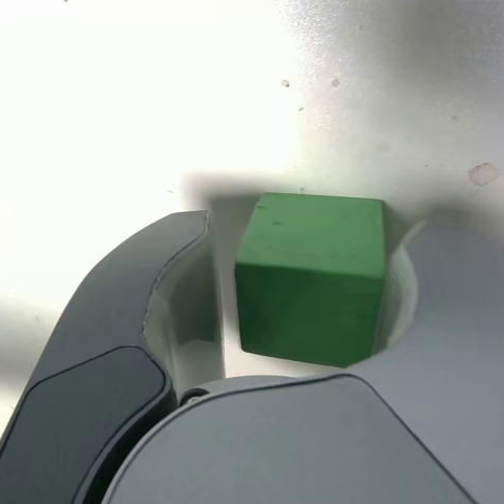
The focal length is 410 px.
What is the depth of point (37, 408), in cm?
6.7
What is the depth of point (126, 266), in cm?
9.6
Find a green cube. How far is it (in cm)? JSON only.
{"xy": [310, 273], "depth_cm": 10.7}
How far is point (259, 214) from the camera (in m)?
0.130
